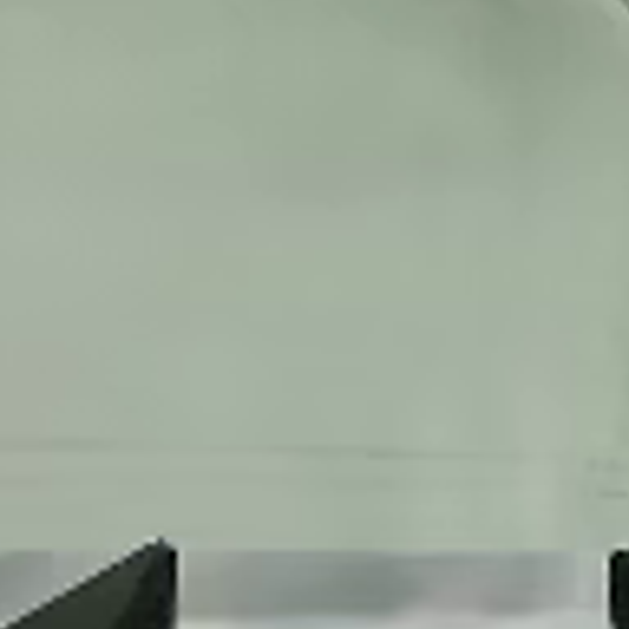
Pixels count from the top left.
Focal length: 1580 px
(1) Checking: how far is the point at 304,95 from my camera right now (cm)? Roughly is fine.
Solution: Close to 35 centimetres.
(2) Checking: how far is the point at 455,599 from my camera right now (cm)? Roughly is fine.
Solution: Close to 35 centimetres.
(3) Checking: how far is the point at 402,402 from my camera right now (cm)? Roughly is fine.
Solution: Close to 35 centimetres.
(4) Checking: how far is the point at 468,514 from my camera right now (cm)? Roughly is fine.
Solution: Close to 36 centimetres.
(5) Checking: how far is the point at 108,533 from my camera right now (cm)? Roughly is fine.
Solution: Close to 32 centimetres.
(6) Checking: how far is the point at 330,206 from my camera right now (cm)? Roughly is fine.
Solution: Close to 35 centimetres.
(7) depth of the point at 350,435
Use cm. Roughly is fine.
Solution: It's 35 centimetres away.
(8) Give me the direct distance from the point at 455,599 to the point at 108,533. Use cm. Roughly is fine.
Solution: approx 8 centimetres
